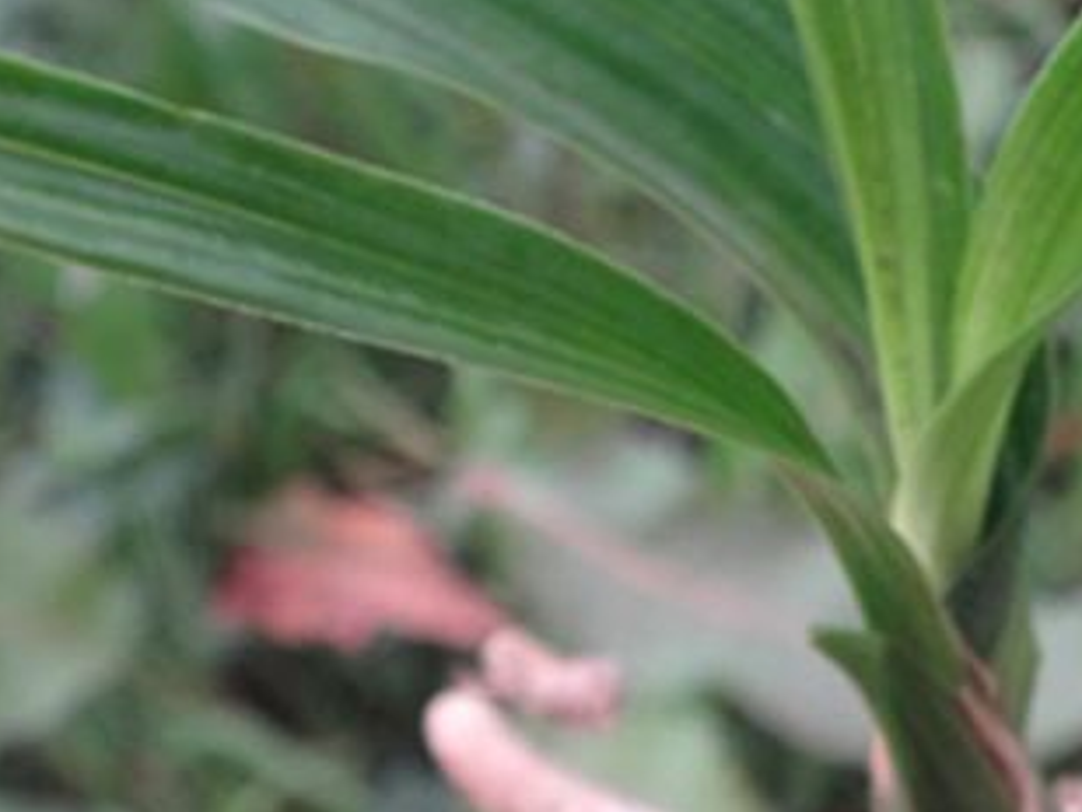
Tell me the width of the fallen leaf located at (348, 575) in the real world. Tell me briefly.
The real-world width of the fallen leaf located at (348, 575) is close to 18 mm.
